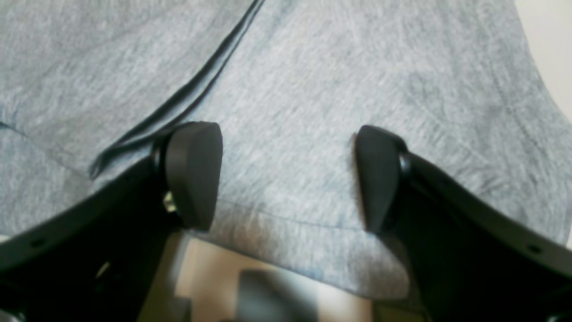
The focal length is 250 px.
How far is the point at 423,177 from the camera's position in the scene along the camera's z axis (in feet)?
0.225

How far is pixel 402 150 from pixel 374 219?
0.087ft

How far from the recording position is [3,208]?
8.6 centimetres

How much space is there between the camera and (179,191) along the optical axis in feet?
0.242

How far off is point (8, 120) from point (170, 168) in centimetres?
7.7

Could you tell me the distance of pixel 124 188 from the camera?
6.5cm

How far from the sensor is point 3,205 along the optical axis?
0.283ft

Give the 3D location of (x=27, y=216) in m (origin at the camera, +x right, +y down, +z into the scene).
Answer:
(-0.093, 0.020, 0.086)

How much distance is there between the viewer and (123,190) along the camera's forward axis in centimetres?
6.4

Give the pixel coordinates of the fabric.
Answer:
(312, 66)

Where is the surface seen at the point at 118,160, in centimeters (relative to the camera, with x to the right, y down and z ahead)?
(-6.4, 0.0, 9.2)

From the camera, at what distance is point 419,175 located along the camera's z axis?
7.0cm

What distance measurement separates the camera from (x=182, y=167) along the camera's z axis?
0.072 metres
